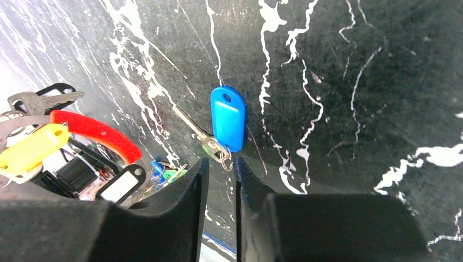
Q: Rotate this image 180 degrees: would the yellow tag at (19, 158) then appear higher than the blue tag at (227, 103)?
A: yes
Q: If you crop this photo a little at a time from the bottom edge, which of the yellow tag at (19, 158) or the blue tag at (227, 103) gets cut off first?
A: the yellow tag
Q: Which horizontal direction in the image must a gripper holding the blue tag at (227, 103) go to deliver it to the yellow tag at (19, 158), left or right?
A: left
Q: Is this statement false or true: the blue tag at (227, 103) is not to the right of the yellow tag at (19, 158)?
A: false
